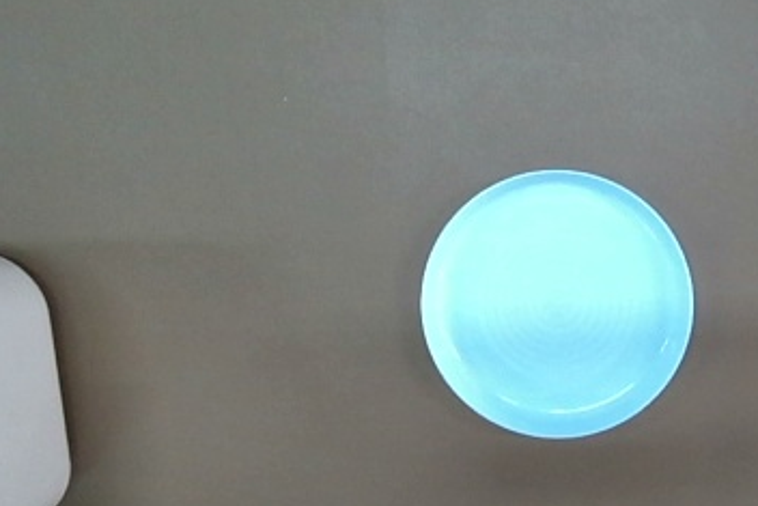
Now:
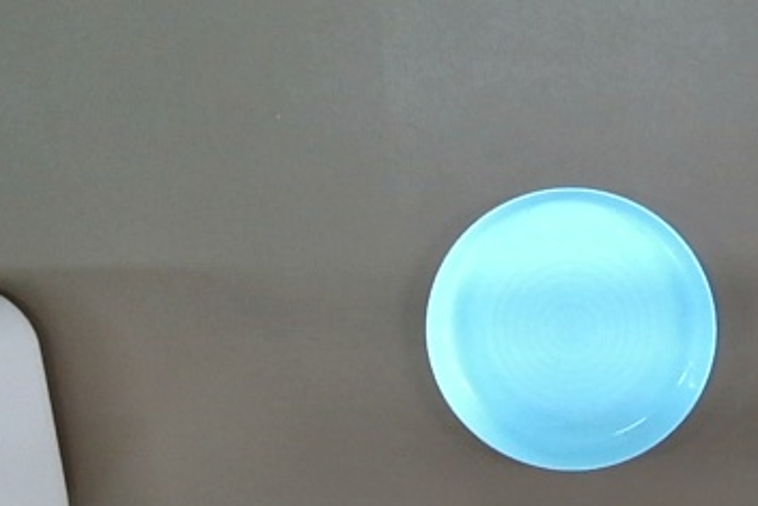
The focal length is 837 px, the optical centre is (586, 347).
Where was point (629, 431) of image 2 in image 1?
[611, 402]
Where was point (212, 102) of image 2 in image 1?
[223, 84]
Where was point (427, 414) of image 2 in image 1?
[419, 384]
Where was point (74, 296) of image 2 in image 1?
[83, 266]
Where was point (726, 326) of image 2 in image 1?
[703, 303]
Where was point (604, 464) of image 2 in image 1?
[587, 431]
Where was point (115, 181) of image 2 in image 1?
[127, 157]
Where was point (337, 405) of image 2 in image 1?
[333, 375]
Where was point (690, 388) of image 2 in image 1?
[669, 361]
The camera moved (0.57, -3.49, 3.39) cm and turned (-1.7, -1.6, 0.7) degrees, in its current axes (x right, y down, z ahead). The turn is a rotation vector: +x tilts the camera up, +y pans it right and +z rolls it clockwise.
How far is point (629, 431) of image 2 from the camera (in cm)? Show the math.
Same point in image 1: (611, 402)
Lens distortion: small
With the camera's turn undone = (611, 402) rotated by (1.7, 1.6, -0.7) degrees = (635, 377)
Shift in y = 377 - 431 = -54 px
Pixels from centre = 377 - 347 = 30 px
Depth = (focal length * move down - pixels from centre * move ahead) / shift = (837 * (-3.49) - 30 * 3.39) / (-54) = (-2921.13 - 101.7) / (-54) = -3022.83 / (-54) = 56.0 cm
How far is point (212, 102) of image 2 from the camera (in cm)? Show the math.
Same point in image 1: (223, 84)
Lens distortion: small
With the camera's turn undone = (223, 84) rotated by (1.7, 1.6, -0.7) degrees = (244, 64)
Shift in y = 64 - 102 = -38 px
Pixels from centre = 64 - 347 = -283 px
Depth = (focal length * move down - pixels from centre * move ahead) / shift = (837 * (-3.49) - (-283) * 3.39) / (-38) = (-2921.13 - (-959.37)) / (-38) = -1961.76 / (-38) = 51.6 cm
